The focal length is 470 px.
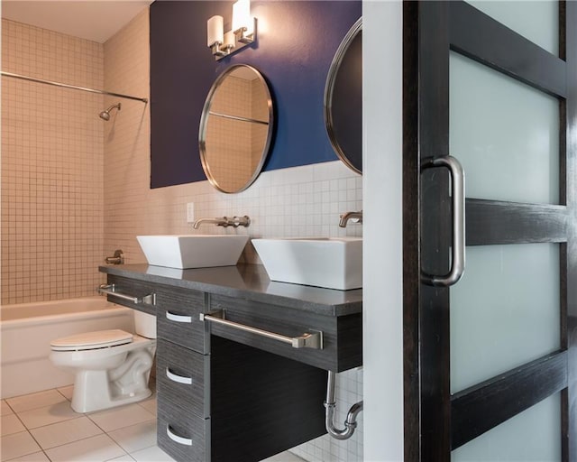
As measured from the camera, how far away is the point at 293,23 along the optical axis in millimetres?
2096

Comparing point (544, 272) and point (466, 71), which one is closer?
point (466, 71)

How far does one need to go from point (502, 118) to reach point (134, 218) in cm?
280

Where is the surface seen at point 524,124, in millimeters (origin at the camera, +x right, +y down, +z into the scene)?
(610, -276, 1218)

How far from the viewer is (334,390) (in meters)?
1.75

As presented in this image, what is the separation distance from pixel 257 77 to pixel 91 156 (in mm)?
2127

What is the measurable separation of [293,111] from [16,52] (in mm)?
2572

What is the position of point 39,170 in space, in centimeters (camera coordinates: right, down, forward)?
(-190, -46, 359)

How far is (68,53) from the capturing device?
3717 mm

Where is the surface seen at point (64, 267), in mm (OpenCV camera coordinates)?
(-1760, 287, 3697)

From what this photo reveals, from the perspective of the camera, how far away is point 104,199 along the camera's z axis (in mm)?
3875

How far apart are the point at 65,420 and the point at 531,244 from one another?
2433mm

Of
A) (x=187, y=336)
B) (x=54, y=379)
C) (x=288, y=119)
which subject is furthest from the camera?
(x=54, y=379)

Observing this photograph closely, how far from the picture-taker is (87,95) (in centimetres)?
381

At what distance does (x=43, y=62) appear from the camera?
360 centimetres

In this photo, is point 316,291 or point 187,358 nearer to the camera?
point 316,291

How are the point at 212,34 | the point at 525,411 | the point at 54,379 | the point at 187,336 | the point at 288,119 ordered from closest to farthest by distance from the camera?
the point at 525,411
the point at 187,336
the point at 288,119
the point at 212,34
the point at 54,379

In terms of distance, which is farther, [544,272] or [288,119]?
[288,119]

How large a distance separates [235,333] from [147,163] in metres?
2.12

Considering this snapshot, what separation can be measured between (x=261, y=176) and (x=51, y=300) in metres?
2.32

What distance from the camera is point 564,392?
1.35 m

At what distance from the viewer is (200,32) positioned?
271 cm

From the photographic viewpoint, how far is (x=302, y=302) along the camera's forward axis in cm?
118
